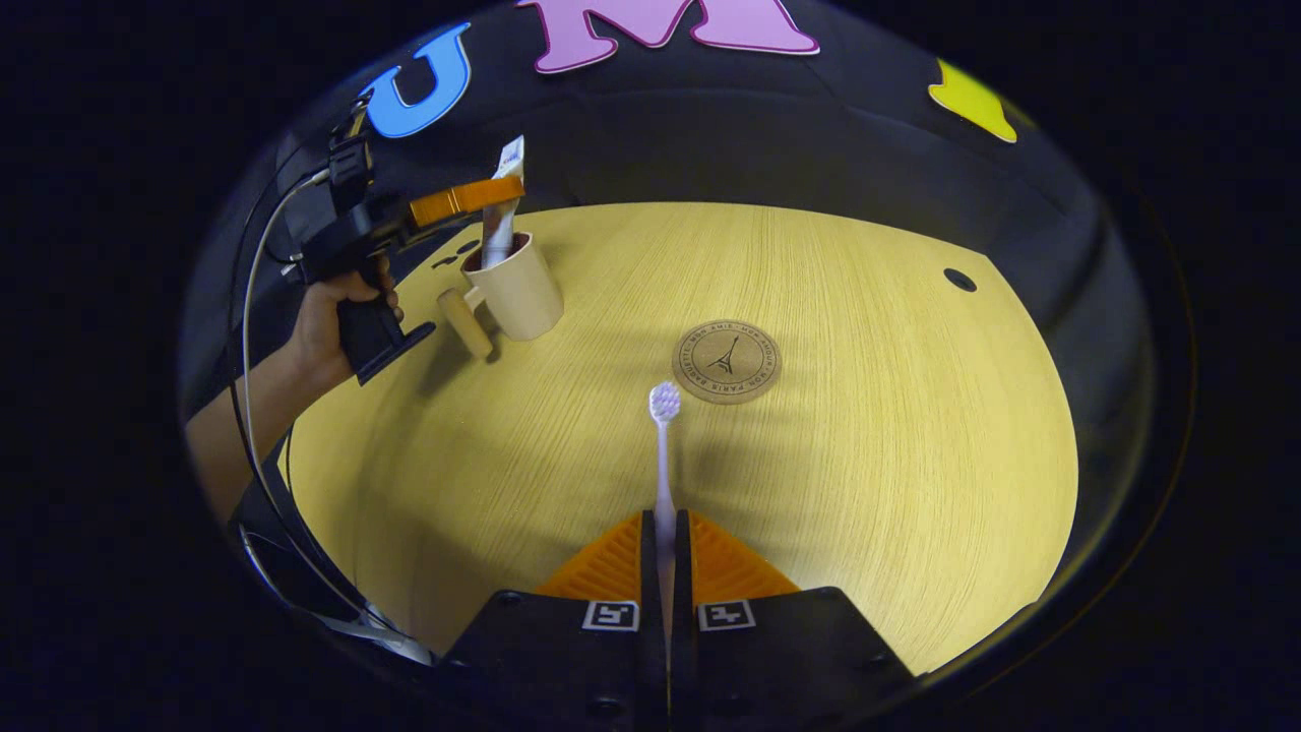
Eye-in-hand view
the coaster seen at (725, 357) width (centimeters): 9
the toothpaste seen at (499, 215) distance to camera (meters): 0.22
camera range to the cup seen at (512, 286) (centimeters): 26
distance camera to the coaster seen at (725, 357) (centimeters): 26
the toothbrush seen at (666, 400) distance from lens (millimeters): 184
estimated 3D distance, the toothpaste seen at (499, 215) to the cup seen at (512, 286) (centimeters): 7
